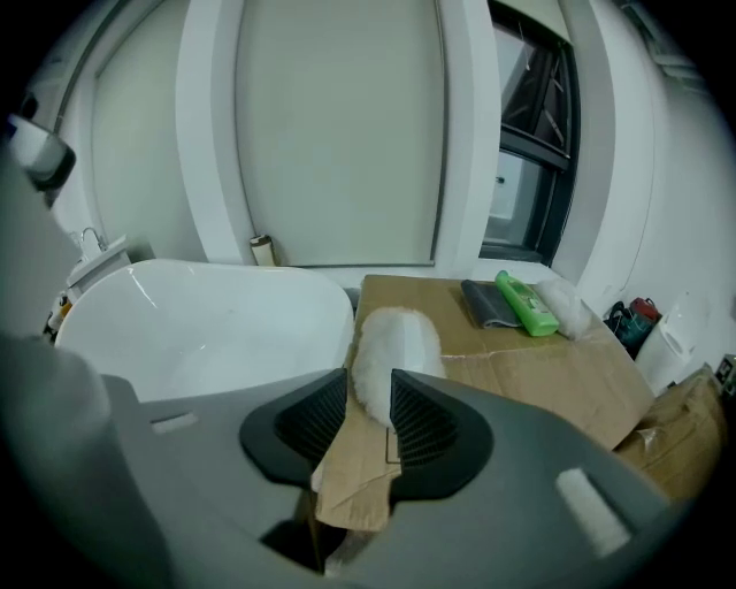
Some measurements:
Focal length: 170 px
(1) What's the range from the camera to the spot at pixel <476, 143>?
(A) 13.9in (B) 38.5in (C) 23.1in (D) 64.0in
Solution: A
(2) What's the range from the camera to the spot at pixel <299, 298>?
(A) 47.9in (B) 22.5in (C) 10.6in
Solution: B
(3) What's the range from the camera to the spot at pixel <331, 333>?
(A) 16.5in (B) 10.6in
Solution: A
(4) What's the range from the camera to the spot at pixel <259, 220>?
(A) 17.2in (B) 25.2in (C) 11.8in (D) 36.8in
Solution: B
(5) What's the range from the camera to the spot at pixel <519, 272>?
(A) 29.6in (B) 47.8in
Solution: A
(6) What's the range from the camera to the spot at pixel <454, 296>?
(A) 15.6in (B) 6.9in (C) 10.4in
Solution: A
